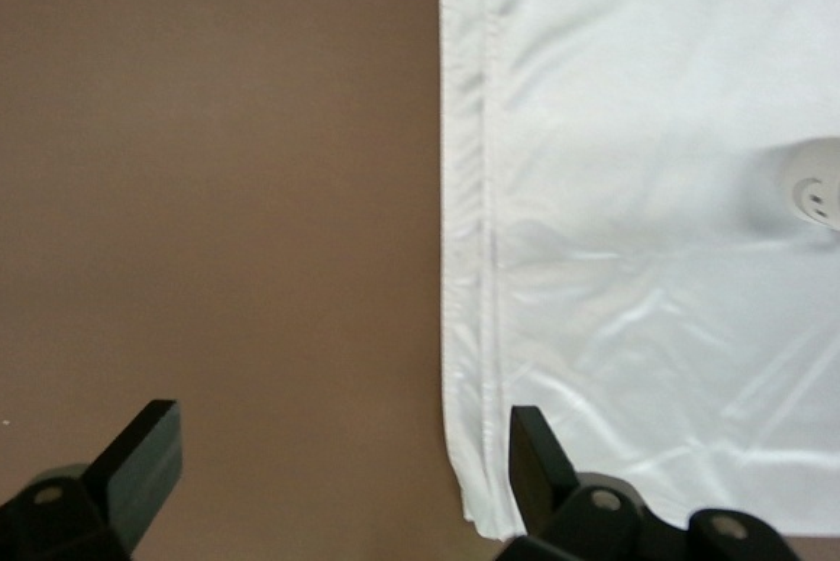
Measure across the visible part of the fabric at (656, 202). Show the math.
True size ≈ 34.9 cm
Edge pixels: (443, 204), (782, 201)
Apparent size = sqrt((782 - 443)^2 + (204 - 201)^2) = 339 px
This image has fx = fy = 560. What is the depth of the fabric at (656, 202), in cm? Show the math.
Depth = focal length * true size / apparent size = 560 * 34.9 / 339 = 57.7 cm
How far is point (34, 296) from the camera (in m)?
0.62
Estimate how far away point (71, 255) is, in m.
0.61
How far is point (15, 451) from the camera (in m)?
0.66
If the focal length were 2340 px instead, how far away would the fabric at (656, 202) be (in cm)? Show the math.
Depth = focal length * true size / apparent size = 2340 * 34.9 / 339 = 240.9 cm
